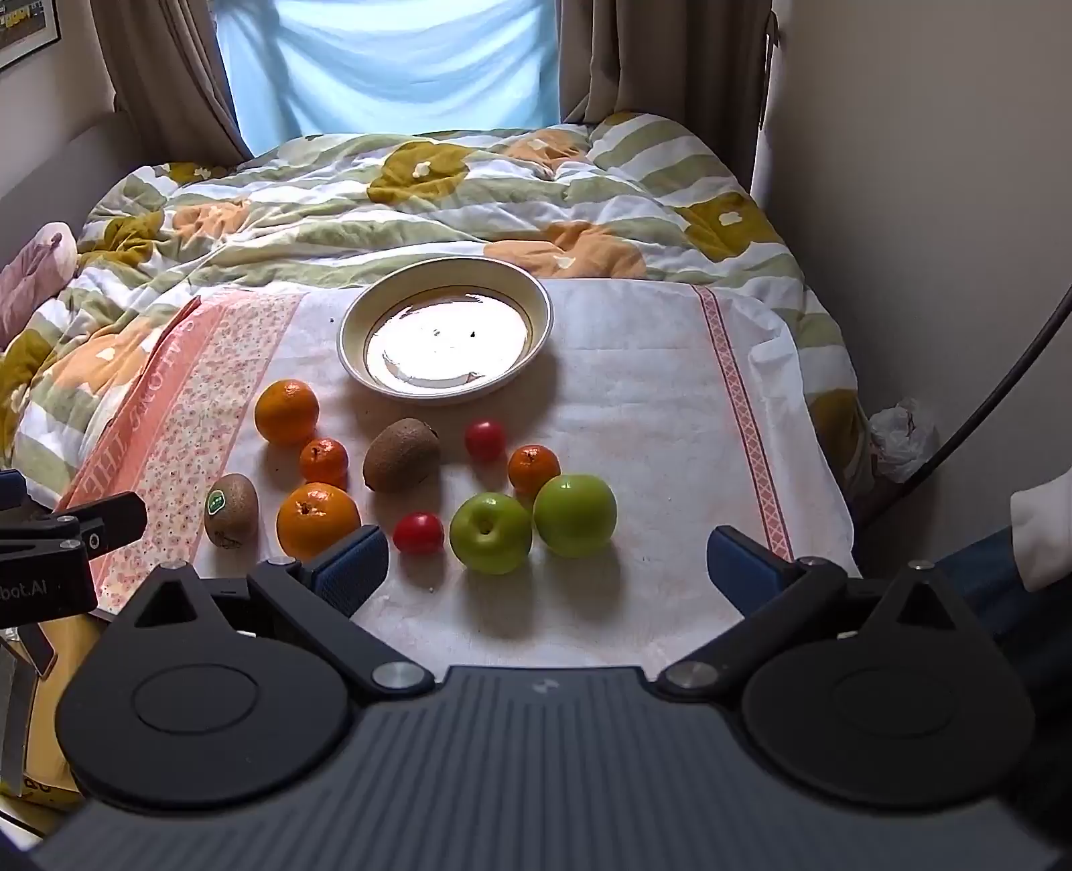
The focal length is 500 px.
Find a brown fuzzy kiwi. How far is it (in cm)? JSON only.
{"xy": [403, 455], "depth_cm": 34.4}
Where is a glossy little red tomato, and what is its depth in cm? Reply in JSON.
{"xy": [419, 533], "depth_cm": 32.3}
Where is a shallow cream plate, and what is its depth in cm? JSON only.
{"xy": [448, 327], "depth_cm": 47.6}
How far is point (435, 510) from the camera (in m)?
0.358
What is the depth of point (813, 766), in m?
0.036
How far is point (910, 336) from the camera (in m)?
0.740
